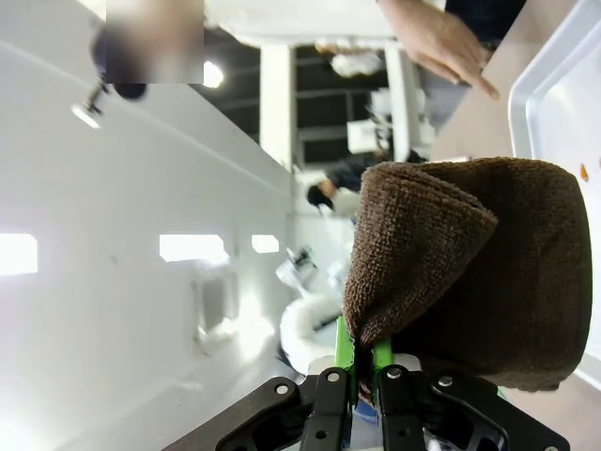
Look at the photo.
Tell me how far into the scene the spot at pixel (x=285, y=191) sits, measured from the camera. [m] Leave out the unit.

5.871

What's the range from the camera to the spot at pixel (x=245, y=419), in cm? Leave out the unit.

8.6

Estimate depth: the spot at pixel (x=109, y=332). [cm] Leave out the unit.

185.5

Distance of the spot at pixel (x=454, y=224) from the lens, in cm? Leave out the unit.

10.6

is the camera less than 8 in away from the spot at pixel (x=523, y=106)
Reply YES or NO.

NO

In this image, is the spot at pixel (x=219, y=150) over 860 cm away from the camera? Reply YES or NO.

NO

